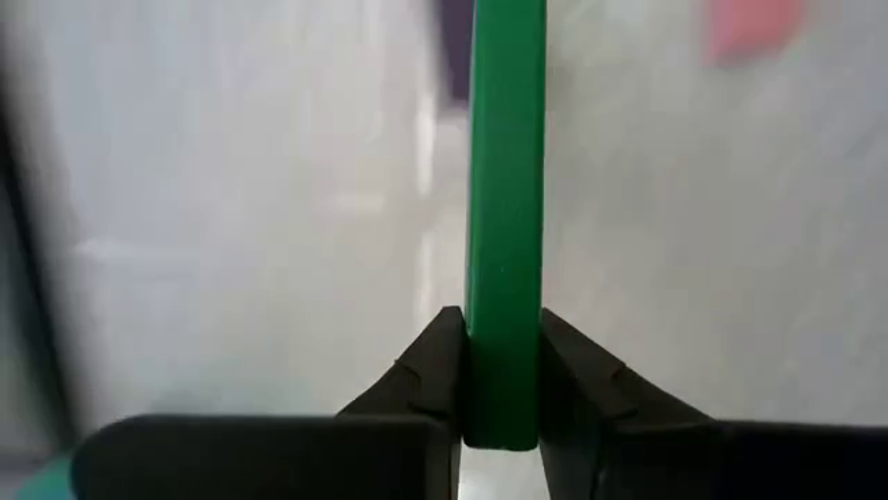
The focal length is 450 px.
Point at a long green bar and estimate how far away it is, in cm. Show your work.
Location: (504, 256)
Opposite edges: (469, 223), (541, 225)
Size in pixels = sqrt((541 - 469)^2 + (225 - 223)^2) = 72 px
Actual size: about 1.3 cm
Distance = focal length * actual size / size in pixels = 450 * 1.3 / 72 = 8.1 cm
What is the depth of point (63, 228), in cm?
24.9
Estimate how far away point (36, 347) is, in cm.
26.3
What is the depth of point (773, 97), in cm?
17.3
